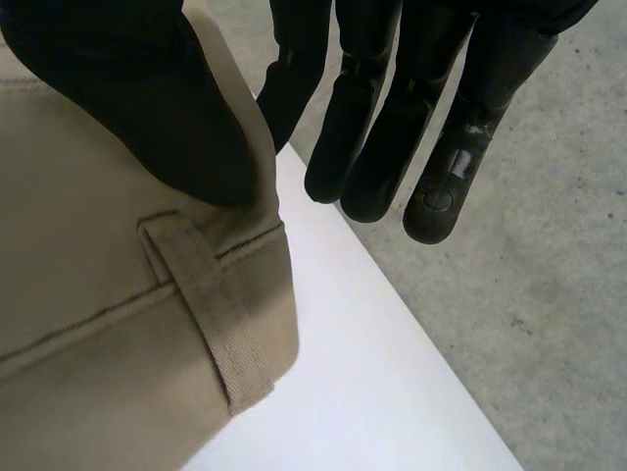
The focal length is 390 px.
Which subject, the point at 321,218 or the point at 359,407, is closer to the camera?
the point at 359,407

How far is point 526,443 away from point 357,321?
0.334m

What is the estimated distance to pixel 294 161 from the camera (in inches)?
21.05

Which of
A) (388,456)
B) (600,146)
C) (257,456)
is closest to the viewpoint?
(257,456)

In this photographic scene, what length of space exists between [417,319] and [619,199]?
277mm

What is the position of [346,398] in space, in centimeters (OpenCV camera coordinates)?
(2.4, 11.2, 25.9)

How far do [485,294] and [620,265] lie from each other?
151 millimetres

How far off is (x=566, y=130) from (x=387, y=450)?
1.357ft

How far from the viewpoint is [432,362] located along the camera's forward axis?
0.475 metres

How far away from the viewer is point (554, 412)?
0.484m

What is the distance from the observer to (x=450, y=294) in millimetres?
517

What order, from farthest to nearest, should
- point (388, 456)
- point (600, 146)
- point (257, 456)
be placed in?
point (600, 146) → point (388, 456) → point (257, 456)

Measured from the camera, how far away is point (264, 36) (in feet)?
1.898

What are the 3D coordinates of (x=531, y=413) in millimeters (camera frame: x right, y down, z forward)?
(286, 234, 493)

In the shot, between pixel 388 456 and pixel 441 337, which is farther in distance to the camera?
pixel 441 337

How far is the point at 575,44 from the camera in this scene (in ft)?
1.447

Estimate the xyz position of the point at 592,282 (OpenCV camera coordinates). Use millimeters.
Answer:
(337, 59, 456)

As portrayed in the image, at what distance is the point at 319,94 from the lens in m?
0.555

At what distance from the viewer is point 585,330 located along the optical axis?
0.463m

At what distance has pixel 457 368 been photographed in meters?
0.522

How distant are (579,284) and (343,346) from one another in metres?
0.337

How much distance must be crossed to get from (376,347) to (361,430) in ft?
0.377
